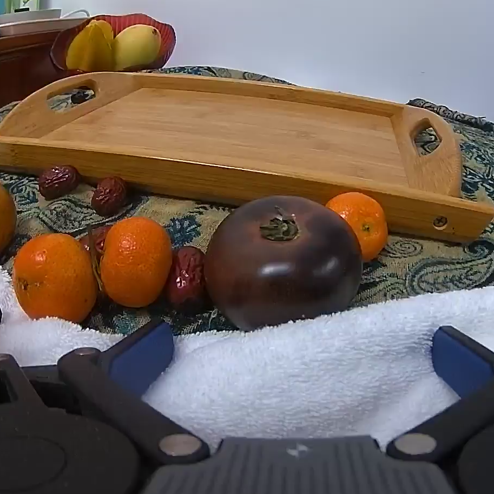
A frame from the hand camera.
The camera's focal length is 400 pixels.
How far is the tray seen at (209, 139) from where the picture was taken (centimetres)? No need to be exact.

30 centimetres

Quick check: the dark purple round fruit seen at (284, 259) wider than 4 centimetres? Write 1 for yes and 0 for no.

1

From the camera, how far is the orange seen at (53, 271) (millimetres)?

140 millimetres

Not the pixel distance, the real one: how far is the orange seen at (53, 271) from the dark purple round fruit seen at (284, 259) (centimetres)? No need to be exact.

9 centimetres

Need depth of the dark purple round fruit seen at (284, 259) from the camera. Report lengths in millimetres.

148 millimetres

